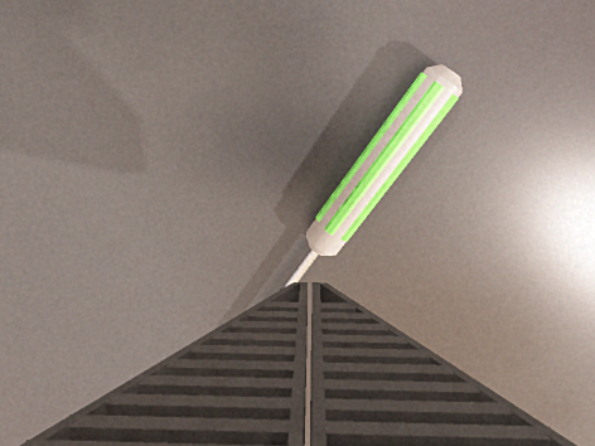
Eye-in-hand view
Give me the direct distance from pixel (427, 301) to the screwdriver seen at (381, 163). Use centimeters.
6.8 centimetres.
Is the separation between pixel (274, 212) and the camera under 30 centimetres? Answer yes or no.
Yes.
camera to pixel (405, 190) distance pls
Use centimeters.
14.8 centimetres.
